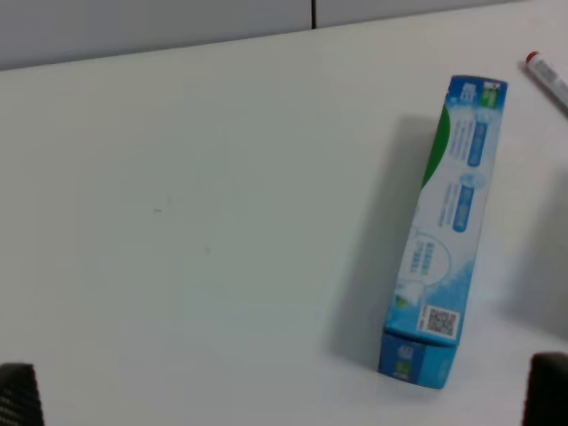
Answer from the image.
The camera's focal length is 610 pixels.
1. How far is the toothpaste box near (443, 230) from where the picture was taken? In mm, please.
379 millimetres or so.
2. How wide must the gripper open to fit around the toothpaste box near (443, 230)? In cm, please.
Close to 4.0 centimetres.
